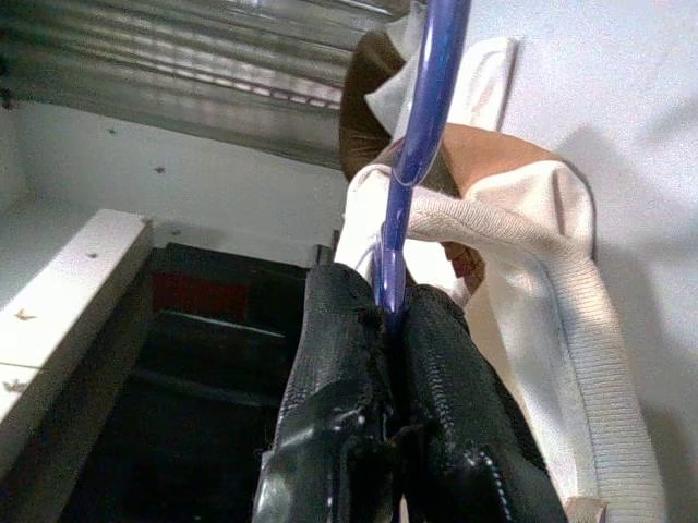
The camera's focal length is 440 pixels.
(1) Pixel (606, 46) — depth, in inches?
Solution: Roughly 7.2 inches.
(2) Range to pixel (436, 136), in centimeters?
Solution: Roughly 7.2 centimeters.
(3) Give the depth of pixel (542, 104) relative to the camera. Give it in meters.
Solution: Roughly 0.228 meters.
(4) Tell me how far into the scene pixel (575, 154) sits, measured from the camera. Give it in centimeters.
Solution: Roughly 19.0 centimeters.
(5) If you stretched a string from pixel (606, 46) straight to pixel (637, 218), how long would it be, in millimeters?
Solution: Roughly 87 millimeters.
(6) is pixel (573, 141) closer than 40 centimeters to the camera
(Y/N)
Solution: Y.
